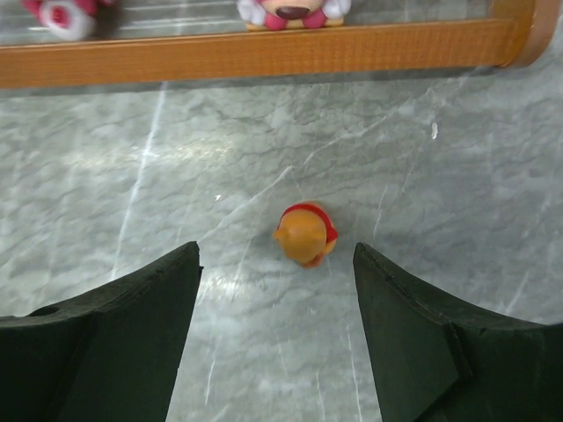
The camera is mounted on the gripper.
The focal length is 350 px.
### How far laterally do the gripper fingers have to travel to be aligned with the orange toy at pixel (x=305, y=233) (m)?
Roughly 0.013 meters right.

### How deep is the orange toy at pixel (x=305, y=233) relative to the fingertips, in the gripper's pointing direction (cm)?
Around 1.0 centimeters to go.

